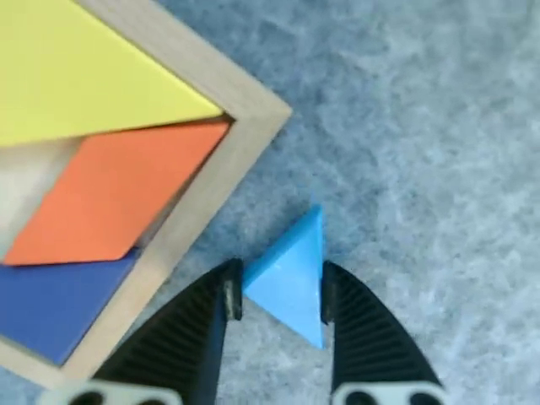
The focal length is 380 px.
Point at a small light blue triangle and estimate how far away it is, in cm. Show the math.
Position in the image: (290, 274)
Endpoints: (243, 276), (321, 276)
Size in pixels = 321 − 243 = 78 px
True size ≈ 2.3 cm
Depth = focal length × true size ÷ size in pixels = 380 × 2.3 ÷ 78 = 11.2 cm
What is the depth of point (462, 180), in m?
0.107
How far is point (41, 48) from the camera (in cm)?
8.5
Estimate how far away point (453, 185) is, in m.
0.107
